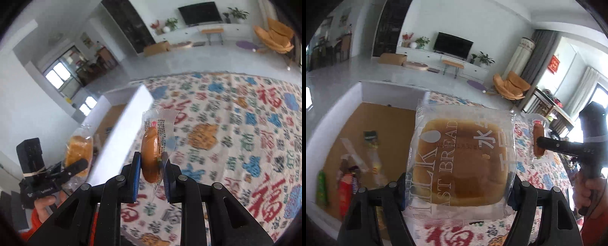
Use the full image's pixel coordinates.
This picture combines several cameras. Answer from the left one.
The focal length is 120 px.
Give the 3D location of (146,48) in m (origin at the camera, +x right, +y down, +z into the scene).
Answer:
(-0.075, -1.944, 2.505)

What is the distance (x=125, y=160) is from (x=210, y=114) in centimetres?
34.0

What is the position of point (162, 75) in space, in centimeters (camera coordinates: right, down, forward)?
(7.2, -29.2, 63.6)

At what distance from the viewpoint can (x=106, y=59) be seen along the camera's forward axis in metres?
3.618

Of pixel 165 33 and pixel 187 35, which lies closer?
pixel 187 35

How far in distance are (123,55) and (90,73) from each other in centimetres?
149.1

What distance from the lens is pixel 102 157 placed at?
1.090 feet

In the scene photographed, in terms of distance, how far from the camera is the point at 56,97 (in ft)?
7.967

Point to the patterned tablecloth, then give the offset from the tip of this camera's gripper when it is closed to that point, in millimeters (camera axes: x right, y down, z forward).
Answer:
(236,132), offset (246, -15, 136)

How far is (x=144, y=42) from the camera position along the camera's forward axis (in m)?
2.694

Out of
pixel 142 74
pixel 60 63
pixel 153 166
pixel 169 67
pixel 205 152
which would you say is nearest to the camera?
pixel 153 166

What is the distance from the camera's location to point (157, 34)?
94.78 inches

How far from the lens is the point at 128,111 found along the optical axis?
41.6 centimetres

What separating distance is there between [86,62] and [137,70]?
308.1 centimetres

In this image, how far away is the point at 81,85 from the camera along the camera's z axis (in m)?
3.944

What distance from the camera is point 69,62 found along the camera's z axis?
342.8cm

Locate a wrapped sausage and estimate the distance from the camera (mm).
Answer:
(151, 157), 105 mm

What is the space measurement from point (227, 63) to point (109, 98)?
1641 mm

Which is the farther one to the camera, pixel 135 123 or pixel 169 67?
pixel 169 67
